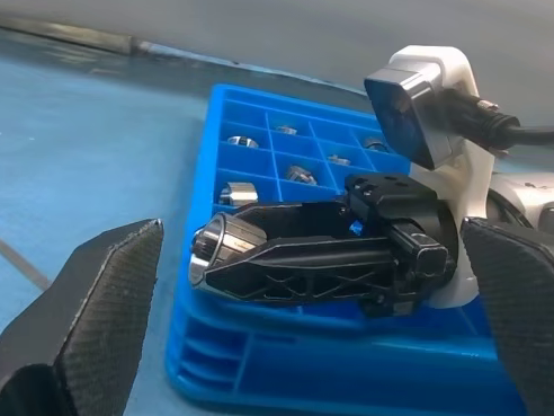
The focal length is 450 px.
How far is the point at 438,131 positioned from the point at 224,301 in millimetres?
113

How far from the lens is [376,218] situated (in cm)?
18.9

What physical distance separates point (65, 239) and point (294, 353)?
18.5 centimetres

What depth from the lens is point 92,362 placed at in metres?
0.067

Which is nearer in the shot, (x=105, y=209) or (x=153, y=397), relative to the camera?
(x=153, y=397)

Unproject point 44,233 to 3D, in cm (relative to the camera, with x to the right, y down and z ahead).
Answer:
(-15.9, 1.8, 29.3)

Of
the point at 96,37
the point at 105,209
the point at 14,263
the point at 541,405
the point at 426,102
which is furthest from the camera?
the point at 96,37

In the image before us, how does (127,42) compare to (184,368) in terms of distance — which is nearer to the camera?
(184,368)

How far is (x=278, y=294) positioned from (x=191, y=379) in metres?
0.066

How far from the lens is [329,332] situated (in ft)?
0.634

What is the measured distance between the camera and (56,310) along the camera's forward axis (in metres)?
0.066

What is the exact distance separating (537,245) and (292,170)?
0.319 metres

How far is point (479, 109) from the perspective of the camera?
0.163m

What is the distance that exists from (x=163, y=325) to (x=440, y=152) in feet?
0.561

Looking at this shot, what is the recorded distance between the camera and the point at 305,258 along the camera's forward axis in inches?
6.93

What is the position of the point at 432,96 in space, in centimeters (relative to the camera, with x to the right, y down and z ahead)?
(6.1, -4.4, 17.2)

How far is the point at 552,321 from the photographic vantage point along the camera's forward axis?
0.243 ft

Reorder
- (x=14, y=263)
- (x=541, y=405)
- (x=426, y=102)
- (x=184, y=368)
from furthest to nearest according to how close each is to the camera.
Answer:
1. (x=14, y=263)
2. (x=184, y=368)
3. (x=426, y=102)
4. (x=541, y=405)

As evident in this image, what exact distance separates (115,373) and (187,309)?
0.116m

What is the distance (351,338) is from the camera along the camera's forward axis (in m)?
0.195

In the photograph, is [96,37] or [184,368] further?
[96,37]

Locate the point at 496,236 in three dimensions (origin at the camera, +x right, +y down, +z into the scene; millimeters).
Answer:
(47, 6, 94)

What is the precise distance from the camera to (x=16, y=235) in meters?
0.286
